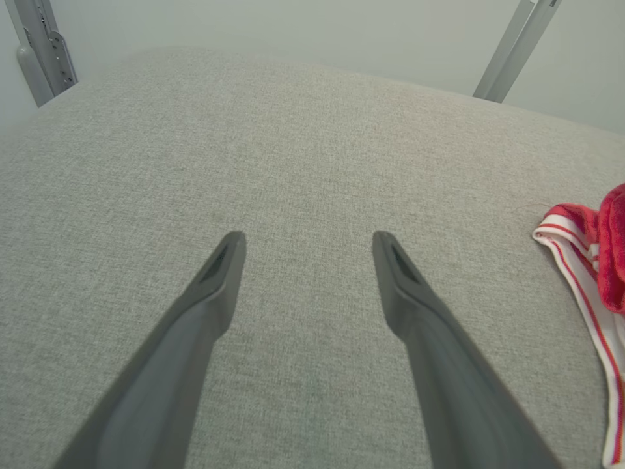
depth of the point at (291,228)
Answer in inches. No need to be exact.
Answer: The distance between the lens and the point at (291,228) is 8 inches.
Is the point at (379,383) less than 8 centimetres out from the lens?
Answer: nope
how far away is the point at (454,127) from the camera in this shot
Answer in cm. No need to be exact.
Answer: Relative to the camera, the point at (454,127) sits at a depth of 33 centimetres.
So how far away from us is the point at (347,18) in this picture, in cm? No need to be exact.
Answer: In camera coordinates, the point at (347,18) has a depth of 62 centimetres.
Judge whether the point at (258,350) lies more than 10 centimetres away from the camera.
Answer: yep
